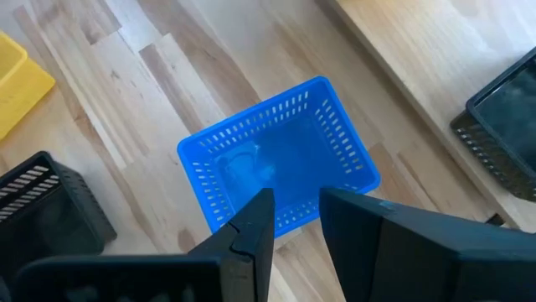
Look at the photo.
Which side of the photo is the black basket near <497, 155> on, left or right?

right

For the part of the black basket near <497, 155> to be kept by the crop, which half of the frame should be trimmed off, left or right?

left

